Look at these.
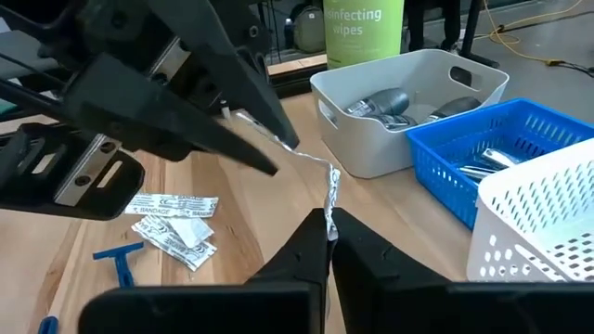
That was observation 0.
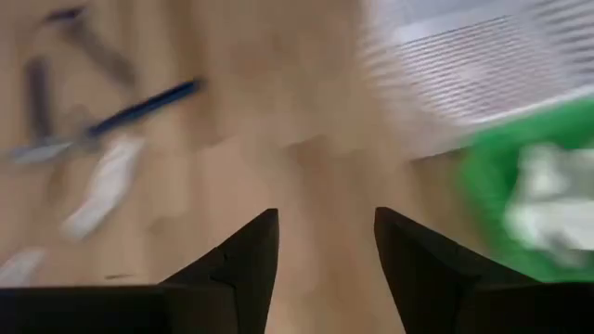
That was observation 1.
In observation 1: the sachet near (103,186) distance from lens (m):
0.256
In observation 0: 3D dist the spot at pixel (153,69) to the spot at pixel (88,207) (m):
0.080
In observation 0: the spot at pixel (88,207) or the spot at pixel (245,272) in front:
spot at pixel (88,207)
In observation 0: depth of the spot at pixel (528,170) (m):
0.201
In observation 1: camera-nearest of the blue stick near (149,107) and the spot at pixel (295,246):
spot at pixel (295,246)
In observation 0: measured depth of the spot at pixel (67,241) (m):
0.305
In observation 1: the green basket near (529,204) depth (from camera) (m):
0.215
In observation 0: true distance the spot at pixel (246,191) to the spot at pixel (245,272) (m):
0.106
